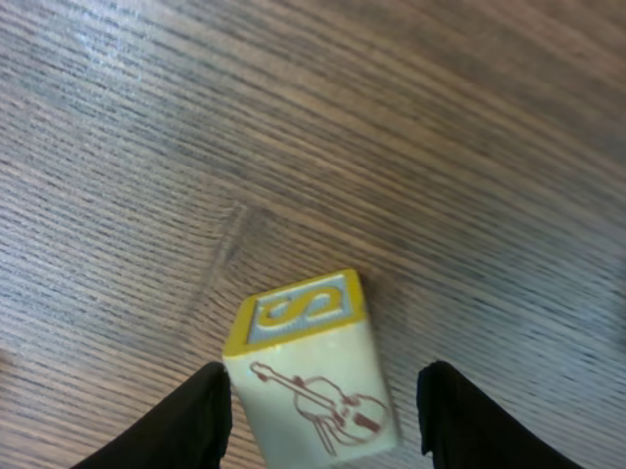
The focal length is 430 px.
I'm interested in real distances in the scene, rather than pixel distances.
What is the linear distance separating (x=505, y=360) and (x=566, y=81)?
7.4 centimetres

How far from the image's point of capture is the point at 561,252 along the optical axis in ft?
0.353

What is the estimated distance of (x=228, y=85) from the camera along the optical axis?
0.098 meters

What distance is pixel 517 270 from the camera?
10.9 cm

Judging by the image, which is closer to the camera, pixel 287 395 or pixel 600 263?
pixel 287 395

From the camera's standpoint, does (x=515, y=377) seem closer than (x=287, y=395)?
No

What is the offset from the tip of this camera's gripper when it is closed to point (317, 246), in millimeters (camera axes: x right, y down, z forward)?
(-2, -31, 13)

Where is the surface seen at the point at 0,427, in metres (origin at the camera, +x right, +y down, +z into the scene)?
(-0.088, 0.054, 0.121)

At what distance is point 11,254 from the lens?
4.28 inches

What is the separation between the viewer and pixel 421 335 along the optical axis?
0.114 metres

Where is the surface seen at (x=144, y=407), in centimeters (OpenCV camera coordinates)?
(-4.7, 4.8, 12.0)

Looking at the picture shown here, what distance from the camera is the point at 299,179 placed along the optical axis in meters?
0.104

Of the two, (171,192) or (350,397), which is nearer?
(350,397)

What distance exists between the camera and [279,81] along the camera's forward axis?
98 mm

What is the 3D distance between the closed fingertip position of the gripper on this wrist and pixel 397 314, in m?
0.029

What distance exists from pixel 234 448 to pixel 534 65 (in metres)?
0.129

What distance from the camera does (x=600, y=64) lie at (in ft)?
0.315

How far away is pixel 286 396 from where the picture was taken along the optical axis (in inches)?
3.29

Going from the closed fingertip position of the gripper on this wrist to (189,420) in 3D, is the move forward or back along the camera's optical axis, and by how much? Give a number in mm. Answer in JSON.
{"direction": "back", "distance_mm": 24}

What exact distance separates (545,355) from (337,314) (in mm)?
69

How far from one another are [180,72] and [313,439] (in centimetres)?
8.5

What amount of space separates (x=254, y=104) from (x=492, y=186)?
0.061 meters

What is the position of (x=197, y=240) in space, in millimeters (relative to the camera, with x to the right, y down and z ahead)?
(-29, 1, 108)

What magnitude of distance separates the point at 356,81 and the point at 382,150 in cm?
1.7

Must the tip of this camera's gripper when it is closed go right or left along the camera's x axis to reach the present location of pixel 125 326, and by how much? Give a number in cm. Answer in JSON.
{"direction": "left", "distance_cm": 5.3}
